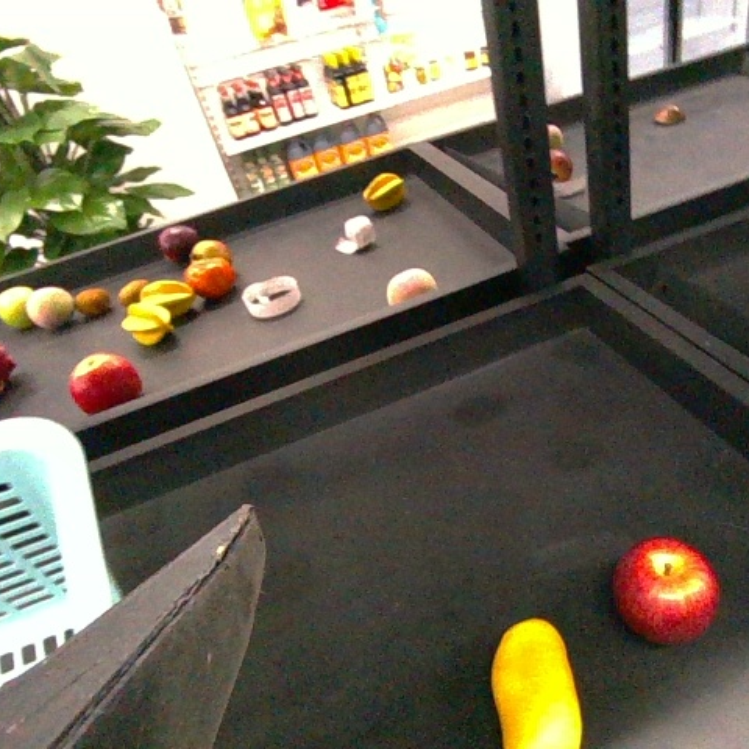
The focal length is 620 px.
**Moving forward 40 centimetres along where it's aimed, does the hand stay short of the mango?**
no

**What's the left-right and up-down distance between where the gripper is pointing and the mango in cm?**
right by 5.2 centimetres; down by 34.5 centimetres

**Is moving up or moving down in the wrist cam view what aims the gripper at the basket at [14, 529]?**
down

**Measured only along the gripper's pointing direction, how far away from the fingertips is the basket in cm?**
about 22.0 centimetres

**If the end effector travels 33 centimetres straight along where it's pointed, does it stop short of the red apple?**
no

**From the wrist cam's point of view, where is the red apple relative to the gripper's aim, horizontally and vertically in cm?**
right by 15.5 centimetres; down by 30.1 centimetres

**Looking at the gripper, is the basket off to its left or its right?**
left

